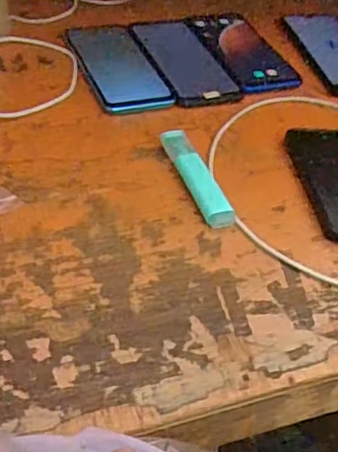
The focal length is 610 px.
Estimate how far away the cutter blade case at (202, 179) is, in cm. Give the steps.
Opposite edges: (168, 131), (226, 226)
Real span parallel to the image plane ≈ 9.5 cm
Span in the image = √((226 - 168)² + (226 - 131)²) = 111 px
Distance from the camera = focal length · real span / span in the image = 610 · 9.5 / 111 = 52.2 cm
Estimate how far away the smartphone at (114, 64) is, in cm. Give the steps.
Opposite edges: (66, 32), (173, 103)
Real span parallel to the image plane ≈ 13.8 cm
Span in the image = √((173 - 66)² + (103 - 32)²) = 128 px
Distance from the camera = focal length · real span / span in the image = 610 · 13.8 / 128 = 65.8 cm
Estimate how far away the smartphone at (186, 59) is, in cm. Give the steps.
Opposite edges: (130, 27), (242, 96)
Real span parallel to the image plane ≈ 14.4 cm
Span in the image = √((242 - 130)² + (96 - 27)²) = 132 px
Distance from the camera = focal length · real span / span in the image = 610 · 14.4 / 132 = 66.5 cm
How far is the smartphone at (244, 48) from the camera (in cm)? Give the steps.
Opposite edges: (187, 19), (301, 84)
Real span parallel to the image plane ≈ 14.8 cm
Span in the image = √((301 - 187)² + (84 - 19)²) = 131 px
Distance from the camera = focal length · real span / span in the image = 610 · 14.8 / 131 = 68.9 cm
